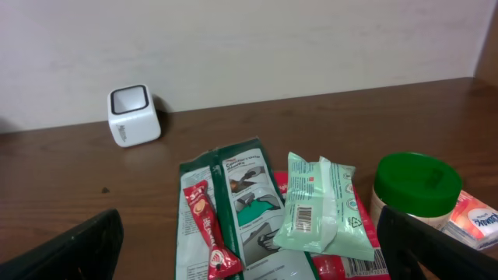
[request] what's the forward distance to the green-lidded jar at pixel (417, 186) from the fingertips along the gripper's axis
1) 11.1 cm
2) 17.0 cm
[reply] 1
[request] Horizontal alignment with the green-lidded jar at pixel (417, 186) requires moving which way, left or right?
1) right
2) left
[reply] 1
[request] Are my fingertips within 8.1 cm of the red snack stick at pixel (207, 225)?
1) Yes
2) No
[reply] 2
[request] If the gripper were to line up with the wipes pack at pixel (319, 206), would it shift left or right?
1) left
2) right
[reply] 2
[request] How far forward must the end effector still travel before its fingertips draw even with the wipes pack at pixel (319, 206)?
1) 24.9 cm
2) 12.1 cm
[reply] 2
